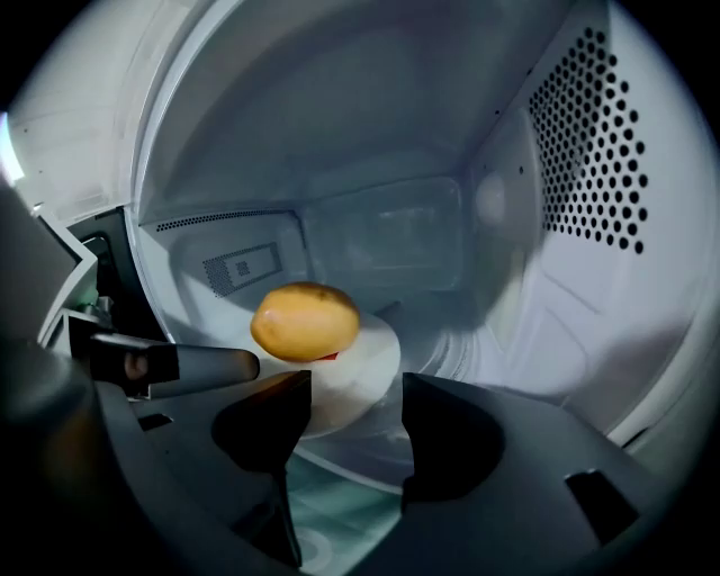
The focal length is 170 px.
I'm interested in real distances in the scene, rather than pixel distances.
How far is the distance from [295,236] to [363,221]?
0.12m

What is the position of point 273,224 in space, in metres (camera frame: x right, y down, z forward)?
(-0.137, -0.100, 0.246)

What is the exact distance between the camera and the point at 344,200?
240 millimetres

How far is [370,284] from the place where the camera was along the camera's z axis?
28.0cm

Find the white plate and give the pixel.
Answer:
(367,367)

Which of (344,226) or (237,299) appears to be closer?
(237,299)

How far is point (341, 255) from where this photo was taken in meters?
0.28

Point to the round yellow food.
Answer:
(303, 322)

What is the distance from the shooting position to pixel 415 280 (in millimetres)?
248

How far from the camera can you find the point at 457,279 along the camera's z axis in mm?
217

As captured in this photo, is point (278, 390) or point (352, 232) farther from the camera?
point (352, 232)

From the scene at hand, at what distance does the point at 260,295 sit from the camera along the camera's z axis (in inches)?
9.08

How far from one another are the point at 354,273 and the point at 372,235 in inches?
2.82

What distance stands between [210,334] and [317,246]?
21.0cm

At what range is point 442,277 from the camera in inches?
8.95

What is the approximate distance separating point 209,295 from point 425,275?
29.1 cm

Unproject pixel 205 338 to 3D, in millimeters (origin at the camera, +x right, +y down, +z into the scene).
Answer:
(-178, 59, 151)

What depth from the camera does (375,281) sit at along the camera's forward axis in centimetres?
27.6

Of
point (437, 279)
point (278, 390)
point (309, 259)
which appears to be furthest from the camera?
point (309, 259)
